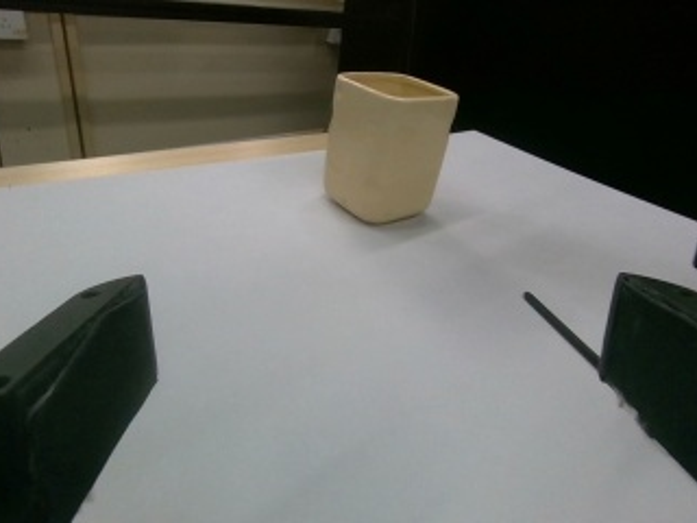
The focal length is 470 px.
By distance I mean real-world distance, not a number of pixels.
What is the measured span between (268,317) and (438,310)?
114 millimetres

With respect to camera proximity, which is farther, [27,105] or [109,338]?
[27,105]

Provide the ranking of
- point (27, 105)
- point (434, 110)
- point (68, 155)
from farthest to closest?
point (68, 155)
point (27, 105)
point (434, 110)

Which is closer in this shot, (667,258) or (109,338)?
(109,338)

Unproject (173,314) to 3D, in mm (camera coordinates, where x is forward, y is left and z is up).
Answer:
(275, 104, -32)

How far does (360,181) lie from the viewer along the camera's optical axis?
390mm

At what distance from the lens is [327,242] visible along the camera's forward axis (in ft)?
1.229

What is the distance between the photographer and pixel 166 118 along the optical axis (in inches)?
59.15

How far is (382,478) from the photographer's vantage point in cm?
20.8

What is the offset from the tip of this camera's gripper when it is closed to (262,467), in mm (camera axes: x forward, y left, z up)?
(89, 42, -82)

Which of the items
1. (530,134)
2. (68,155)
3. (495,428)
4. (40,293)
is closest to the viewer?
(495,428)

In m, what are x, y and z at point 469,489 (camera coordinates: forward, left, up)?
(0.211, -0.053, -0.101)

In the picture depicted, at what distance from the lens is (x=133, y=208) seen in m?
0.373

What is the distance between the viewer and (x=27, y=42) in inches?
45.57

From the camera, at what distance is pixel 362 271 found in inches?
13.70

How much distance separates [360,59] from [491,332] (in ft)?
4.144

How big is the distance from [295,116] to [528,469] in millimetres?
1762

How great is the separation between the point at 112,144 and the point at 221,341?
4.601 feet

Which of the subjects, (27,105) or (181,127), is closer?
(27,105)

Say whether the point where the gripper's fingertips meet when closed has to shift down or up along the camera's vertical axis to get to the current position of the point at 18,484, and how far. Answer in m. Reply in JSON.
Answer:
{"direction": "down", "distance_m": 0.020}

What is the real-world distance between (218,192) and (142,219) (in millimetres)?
79

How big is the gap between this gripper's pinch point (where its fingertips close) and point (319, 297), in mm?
201

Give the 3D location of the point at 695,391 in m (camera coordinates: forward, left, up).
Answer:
(0.063, -0.045, -0.017)

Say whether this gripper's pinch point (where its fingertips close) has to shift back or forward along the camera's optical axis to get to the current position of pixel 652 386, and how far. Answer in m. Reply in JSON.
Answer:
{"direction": "back", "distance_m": 0.043}

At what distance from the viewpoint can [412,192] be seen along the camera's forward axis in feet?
1.343

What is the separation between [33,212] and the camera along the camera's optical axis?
0.345 m
